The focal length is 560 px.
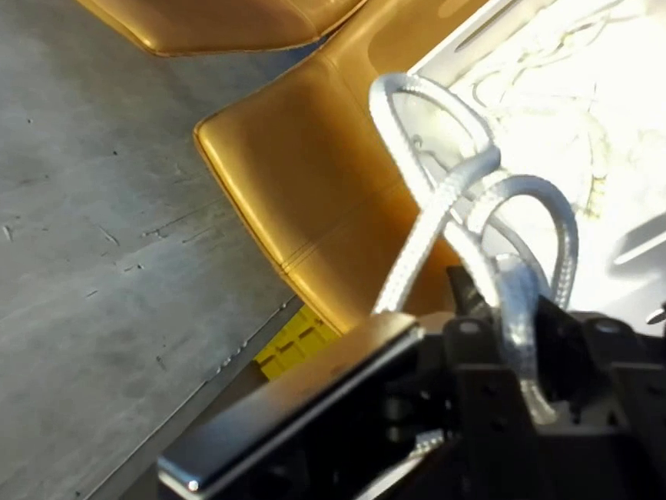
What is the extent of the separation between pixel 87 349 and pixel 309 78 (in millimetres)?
435

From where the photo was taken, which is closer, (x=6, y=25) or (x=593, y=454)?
(x=593, y=454)

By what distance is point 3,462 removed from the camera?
40.7 cm

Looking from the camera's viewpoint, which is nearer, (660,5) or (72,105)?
(660,5)

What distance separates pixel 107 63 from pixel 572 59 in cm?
58.3

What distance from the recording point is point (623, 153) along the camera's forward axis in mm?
659

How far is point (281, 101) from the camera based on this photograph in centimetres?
69.2

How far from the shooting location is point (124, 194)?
63.5cm

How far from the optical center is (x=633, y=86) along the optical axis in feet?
2.093

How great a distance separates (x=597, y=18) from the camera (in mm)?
639

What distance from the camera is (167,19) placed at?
59.7cm

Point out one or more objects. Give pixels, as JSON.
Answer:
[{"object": "thin looped white braided cord", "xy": [441, 201]}]

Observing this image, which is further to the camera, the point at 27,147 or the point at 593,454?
the point at 27,147

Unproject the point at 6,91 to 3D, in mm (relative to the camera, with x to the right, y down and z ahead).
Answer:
(-325, -160, 602)

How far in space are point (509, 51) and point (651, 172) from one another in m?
0.230

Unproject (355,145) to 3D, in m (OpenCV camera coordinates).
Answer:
(0.031, -0.140, 0.756)

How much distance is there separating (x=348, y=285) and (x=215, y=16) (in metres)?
0.340

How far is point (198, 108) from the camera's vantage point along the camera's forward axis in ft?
2.761
